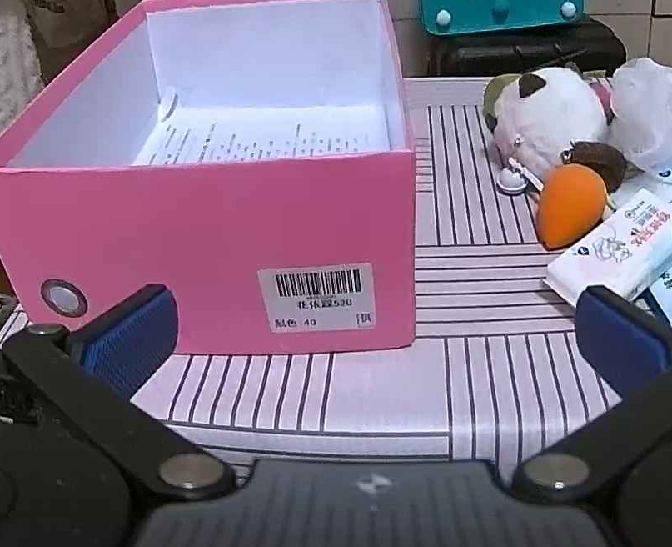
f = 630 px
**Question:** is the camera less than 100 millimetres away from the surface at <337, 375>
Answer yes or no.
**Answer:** no

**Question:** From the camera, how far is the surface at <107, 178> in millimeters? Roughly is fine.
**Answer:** 234

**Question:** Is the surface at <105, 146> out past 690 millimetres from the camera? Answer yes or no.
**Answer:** no

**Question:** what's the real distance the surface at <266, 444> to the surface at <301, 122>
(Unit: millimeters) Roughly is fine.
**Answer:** 290

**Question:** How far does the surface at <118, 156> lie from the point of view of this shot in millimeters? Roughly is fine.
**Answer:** 416

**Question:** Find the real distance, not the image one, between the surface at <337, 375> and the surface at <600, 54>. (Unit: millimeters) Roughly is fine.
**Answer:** 885

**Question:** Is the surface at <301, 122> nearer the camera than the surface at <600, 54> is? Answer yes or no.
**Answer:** yes

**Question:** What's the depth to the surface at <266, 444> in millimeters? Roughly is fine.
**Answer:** 263

